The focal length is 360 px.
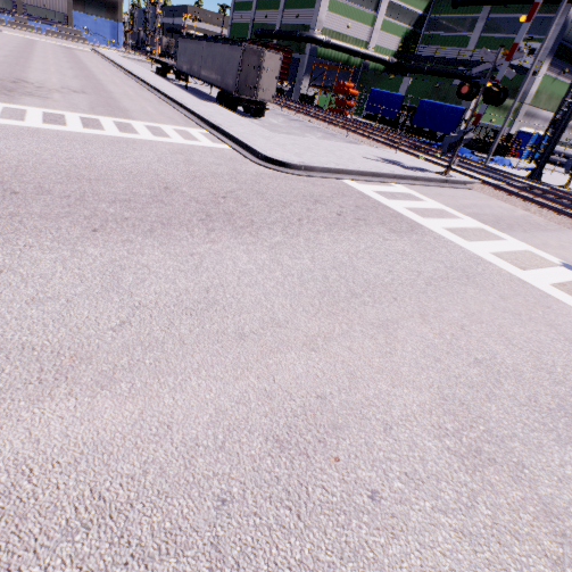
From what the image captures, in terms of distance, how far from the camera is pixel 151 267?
488cm

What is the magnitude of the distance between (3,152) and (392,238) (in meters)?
8.61

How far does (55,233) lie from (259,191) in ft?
16.5

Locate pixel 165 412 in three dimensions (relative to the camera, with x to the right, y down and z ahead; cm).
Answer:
(-102, 105, 310)

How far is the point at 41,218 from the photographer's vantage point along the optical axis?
5272 millimetres

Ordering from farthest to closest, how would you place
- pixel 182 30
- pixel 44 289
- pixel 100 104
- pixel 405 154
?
pixel 182 30, pixel 405 154, pixel 100 104, pixel 44 289

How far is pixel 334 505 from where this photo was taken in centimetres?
284

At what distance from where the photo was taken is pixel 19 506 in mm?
2290

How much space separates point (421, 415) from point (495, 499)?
833 mm

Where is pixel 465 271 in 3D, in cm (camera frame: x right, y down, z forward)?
(360, -33, 755)

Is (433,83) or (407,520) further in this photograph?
(433,83)

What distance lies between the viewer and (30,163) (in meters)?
7.04

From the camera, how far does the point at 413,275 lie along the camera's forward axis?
6739 mm

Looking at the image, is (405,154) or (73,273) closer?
(73,273)

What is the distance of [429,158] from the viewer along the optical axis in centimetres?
2055

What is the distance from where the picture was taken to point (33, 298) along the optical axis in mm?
3821

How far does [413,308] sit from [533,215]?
38.6 ft

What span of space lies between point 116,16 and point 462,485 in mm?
98750

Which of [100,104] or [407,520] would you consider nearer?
[407,520]

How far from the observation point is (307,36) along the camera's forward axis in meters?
37.2

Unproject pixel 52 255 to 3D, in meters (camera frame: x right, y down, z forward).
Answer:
(-3.05, -0.41, 4.56)

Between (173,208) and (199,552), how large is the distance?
5.65m

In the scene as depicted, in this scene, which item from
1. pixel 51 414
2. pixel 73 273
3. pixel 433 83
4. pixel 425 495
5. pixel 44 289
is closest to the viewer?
pixel 51 414
